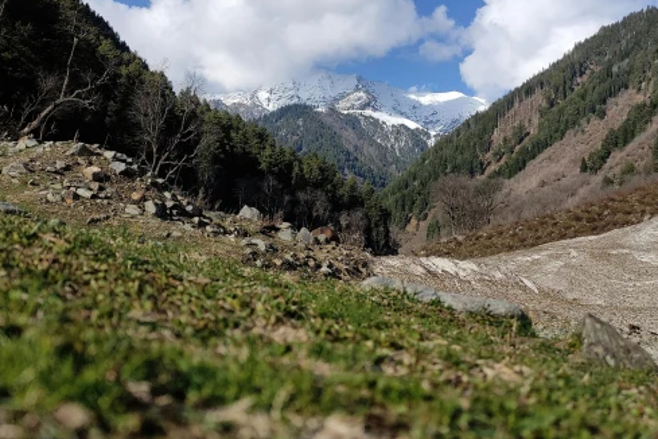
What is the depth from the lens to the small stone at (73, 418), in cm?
324.2
